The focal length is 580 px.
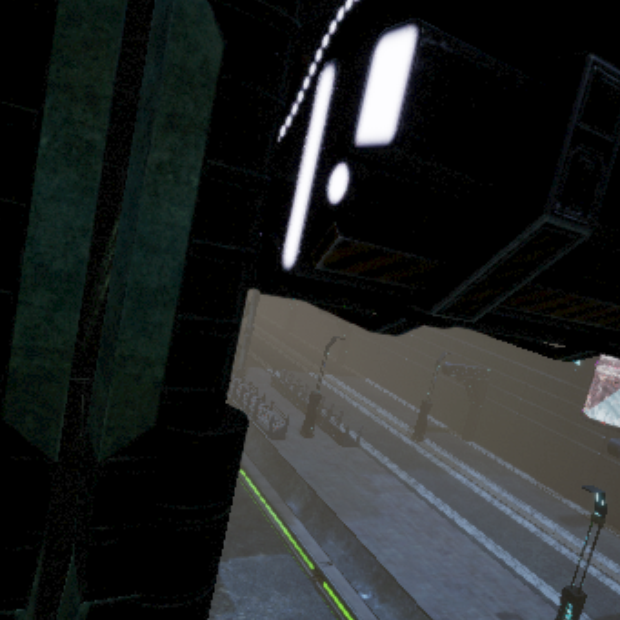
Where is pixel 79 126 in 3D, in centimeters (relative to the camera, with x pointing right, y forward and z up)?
(-63, 172, 50)

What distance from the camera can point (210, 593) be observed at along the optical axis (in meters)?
2.22

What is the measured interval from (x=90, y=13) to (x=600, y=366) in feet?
105

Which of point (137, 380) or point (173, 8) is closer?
point (173, 8)

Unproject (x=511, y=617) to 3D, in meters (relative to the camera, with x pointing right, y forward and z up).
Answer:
(6.62, 17.78, -10.07)

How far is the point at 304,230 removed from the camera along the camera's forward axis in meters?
2.22

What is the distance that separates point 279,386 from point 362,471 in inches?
488

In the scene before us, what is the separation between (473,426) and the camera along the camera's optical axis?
119 ft

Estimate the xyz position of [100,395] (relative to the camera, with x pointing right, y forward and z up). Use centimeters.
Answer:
(-69, 202, -30)

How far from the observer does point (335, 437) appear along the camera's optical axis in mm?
31473

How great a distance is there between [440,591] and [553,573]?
18.9 ft

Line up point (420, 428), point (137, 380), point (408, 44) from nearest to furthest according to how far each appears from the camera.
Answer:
point (408, 44), point (137, 380), point (420, 428)

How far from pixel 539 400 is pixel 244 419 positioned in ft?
109

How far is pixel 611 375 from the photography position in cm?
2860

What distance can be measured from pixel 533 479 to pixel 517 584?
13.0 meters

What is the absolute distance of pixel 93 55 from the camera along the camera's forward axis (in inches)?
67.0

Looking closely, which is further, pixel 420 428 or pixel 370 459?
pixel 420 428

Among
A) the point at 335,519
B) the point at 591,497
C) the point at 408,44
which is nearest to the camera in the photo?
the point at 408,44

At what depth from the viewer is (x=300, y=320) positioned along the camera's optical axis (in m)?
62.3

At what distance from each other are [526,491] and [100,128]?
32.0 m

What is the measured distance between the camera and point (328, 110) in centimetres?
218

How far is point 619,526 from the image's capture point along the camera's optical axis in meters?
26.8

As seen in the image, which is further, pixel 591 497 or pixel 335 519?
pixel 591 497
